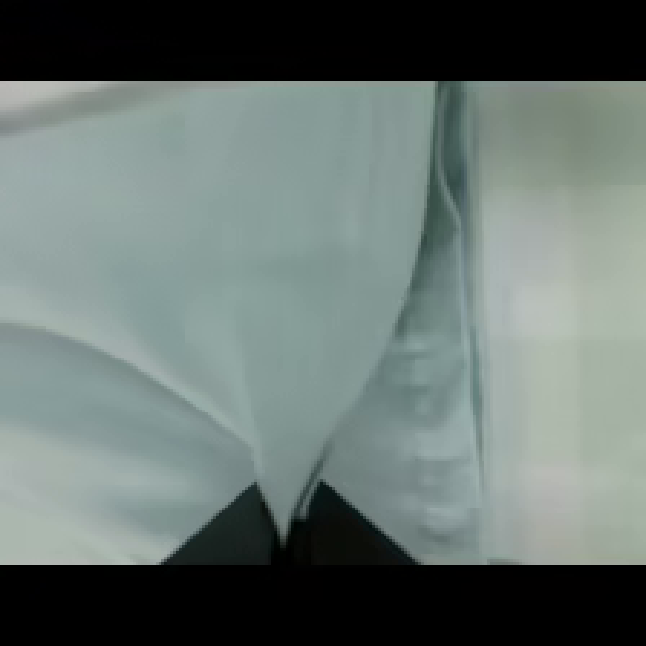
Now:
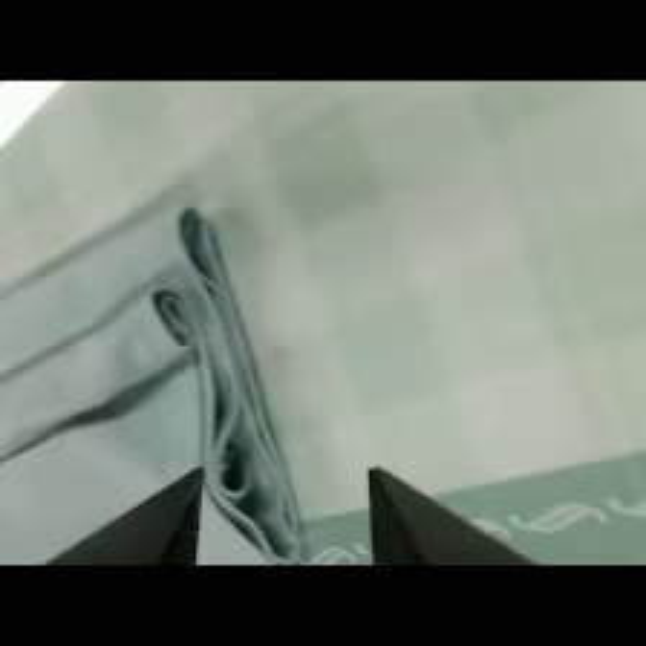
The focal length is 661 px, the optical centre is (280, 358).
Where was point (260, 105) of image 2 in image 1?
out of view
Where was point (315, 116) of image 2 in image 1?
out of view
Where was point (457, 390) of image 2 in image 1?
out of view
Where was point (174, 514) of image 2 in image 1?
on the gripper
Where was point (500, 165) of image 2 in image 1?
out of view
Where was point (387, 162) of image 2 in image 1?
out of view
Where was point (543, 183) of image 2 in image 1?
out of view
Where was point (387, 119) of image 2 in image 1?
out of view
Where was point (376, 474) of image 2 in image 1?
on the gripper
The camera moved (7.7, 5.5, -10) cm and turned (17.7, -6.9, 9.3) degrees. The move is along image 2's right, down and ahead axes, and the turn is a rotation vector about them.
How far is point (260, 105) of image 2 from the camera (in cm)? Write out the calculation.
Match in image 1: out of view, so can't triangulate
Depth by eye ≈ 26.5 cm
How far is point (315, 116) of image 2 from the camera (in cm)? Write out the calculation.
Match in image 1: out of view, so can't triangulate
Depth by eye ≈ 25.4 cm
